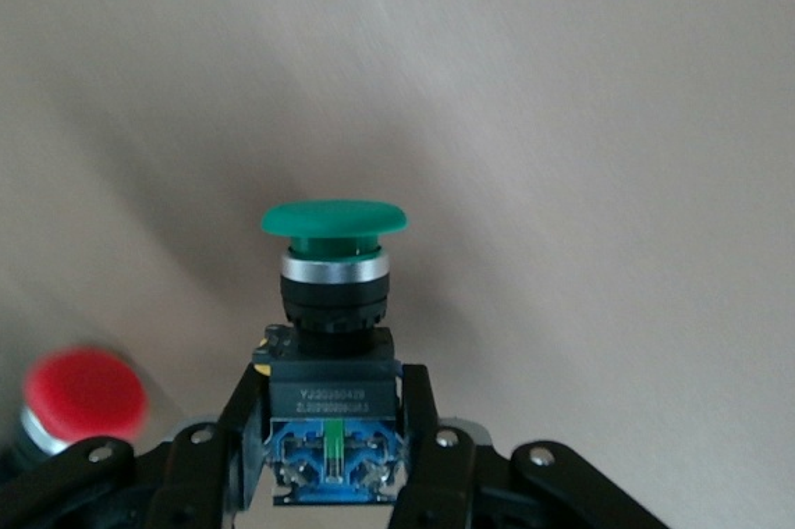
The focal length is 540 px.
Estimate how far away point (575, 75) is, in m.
0.185
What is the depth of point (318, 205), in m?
0.155
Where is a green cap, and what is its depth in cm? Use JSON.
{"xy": [332, 230], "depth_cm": 14.1}
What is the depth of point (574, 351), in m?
0.202
